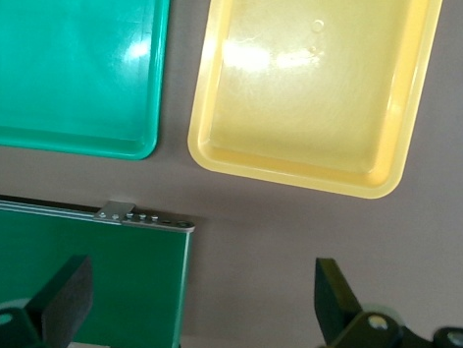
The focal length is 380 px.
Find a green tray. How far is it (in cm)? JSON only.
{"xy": [64, 19], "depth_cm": 47.4}
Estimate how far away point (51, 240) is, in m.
0.431
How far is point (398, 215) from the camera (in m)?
0.494
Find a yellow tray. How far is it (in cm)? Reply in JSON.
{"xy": [318, 48], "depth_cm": 47.2}
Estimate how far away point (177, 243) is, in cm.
43.2
